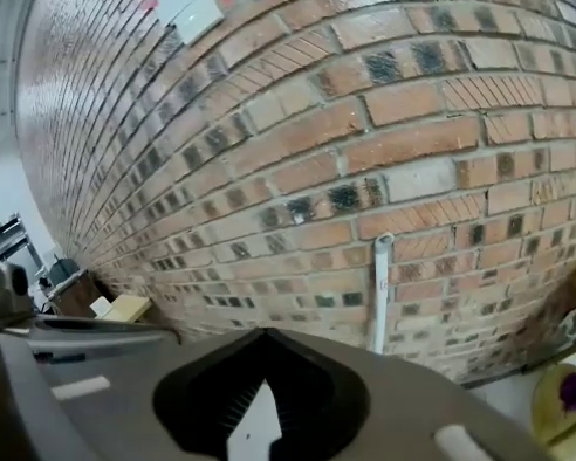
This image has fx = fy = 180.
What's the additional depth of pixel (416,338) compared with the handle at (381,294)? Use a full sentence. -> The range offset of pixel (416,338) beyond the handle at (381,294) is 0.071m.
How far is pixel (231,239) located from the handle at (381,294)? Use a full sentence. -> The distance from pixel (231,239) to the handle at (381,294) is 0.352m.
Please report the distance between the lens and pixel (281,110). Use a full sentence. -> Relative to the camera, pixel (281,110) sits at a depth of 0.257m.
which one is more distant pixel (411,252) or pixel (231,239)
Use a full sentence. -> Comparing pixel (411,252) with pixel (231,239), the object at greater depth is pixel (231,239).
